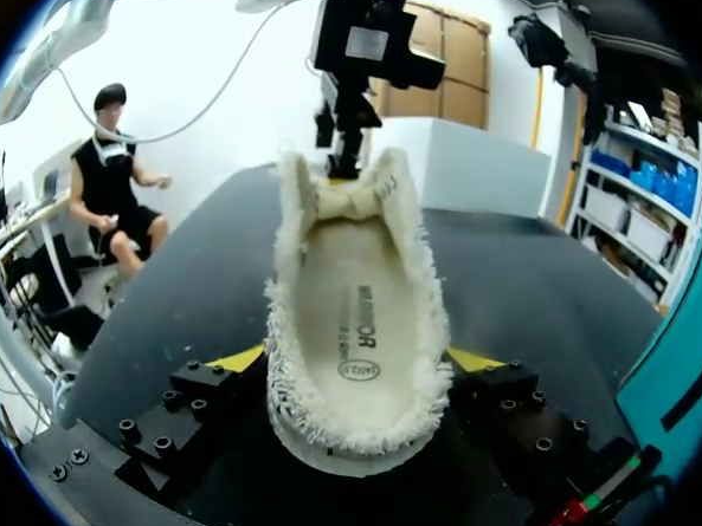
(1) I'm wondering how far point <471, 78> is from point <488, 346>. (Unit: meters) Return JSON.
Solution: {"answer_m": 1.771}
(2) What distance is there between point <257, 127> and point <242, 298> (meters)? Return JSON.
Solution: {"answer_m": 1.456}
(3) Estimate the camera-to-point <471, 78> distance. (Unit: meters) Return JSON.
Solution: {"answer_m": 1.167}
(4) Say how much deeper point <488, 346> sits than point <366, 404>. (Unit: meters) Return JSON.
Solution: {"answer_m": 0.052}
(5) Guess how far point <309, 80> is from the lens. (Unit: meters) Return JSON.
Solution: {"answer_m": 1.161}
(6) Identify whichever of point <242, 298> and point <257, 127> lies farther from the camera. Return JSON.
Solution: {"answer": "point <257, 127>"}
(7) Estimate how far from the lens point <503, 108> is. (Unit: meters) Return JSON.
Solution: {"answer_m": 1.293}
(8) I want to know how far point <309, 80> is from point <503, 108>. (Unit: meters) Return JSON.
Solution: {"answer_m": 1.338}
